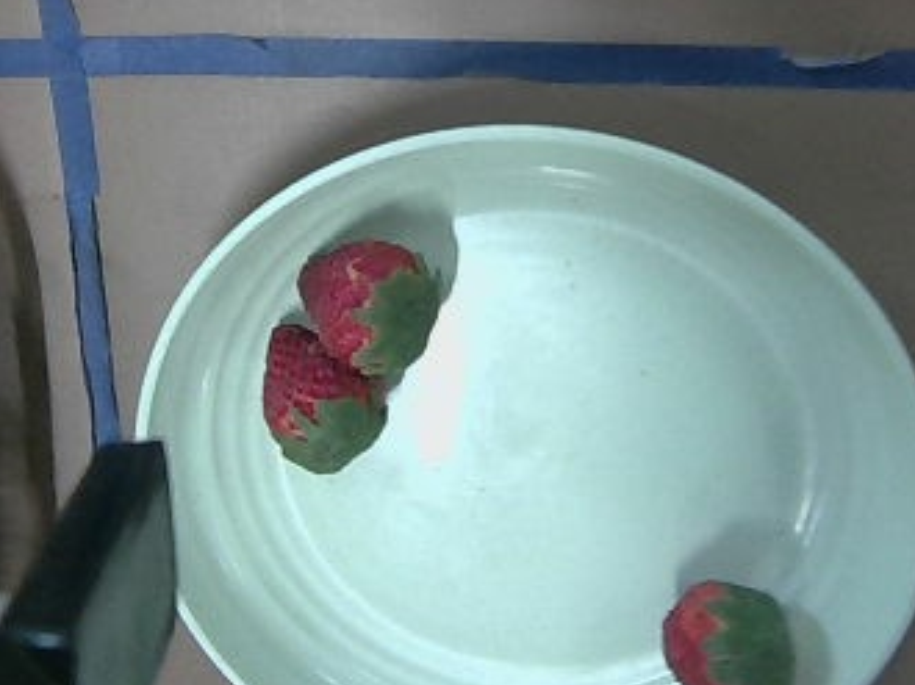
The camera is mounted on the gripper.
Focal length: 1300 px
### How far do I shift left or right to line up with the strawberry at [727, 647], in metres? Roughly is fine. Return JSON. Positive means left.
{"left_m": -0.05}

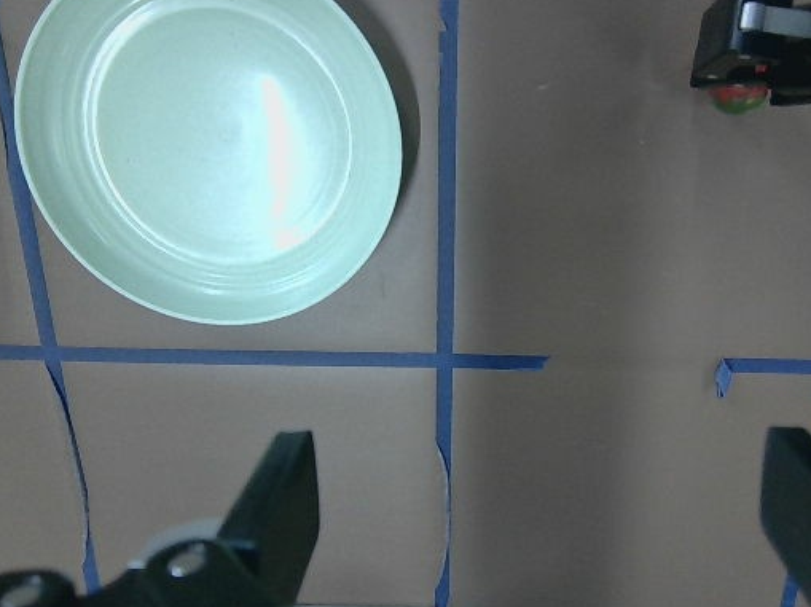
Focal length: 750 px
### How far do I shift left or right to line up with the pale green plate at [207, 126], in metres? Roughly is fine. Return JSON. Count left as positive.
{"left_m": 0.17}

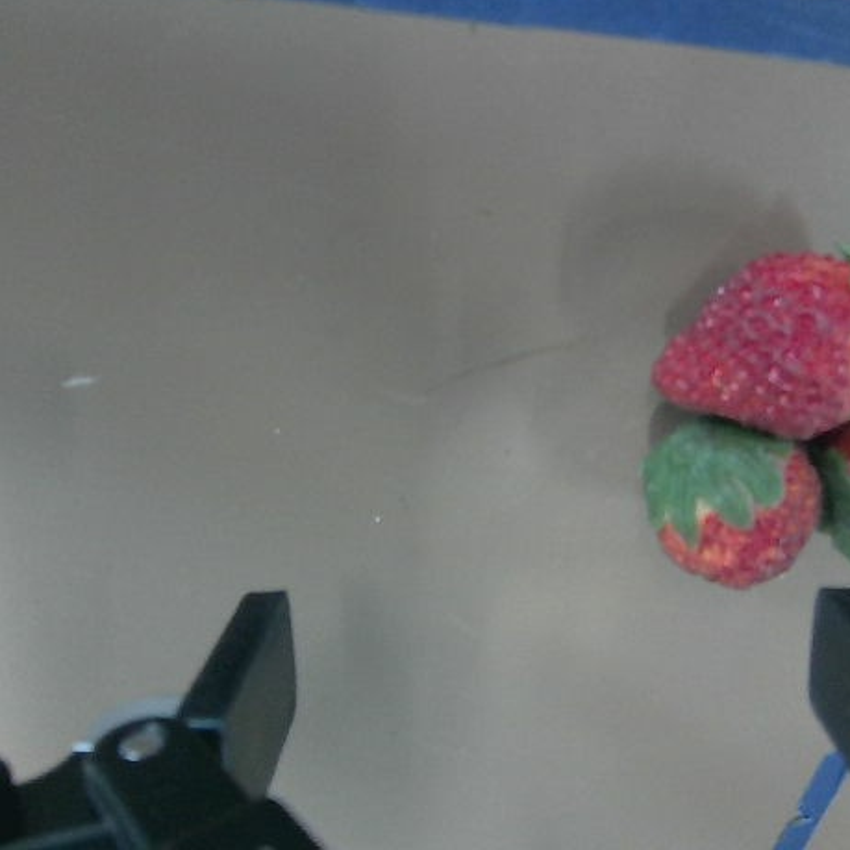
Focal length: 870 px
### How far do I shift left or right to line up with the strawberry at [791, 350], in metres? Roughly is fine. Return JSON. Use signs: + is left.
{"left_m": -0.04}

